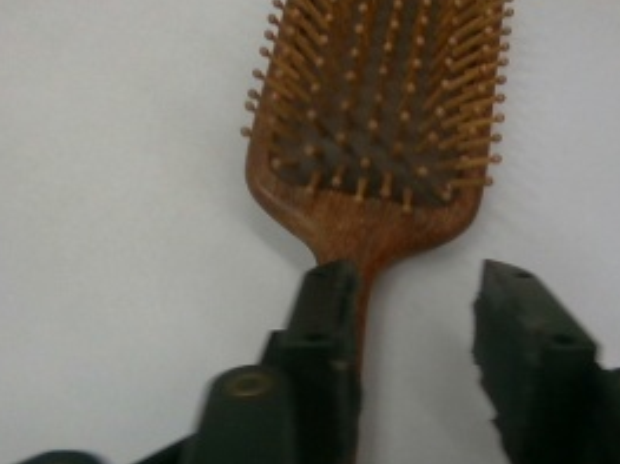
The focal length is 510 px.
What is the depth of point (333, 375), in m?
0.078
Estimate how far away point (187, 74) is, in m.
0.195
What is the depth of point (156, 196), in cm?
18.0
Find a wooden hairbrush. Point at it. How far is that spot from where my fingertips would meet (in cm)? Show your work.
Where the fingertips would meet: pixel (405, 307), depth ≈ 11.2 cm
Wooden hairbrush: pixel (371, 158), depth ≈ 16.7 cm
Forward = object depth - fingertip depth = 16.7 - 11.2 = 5.5 cm
Right of the fingertips ≈ -0.7 cm
Down from the fingertips ≈ -4.5 cm
Straight-line distance = √(forward² + right² + down²) = √(5.5² + (-0.7)² + (-4.5)²) = 7.1 cm
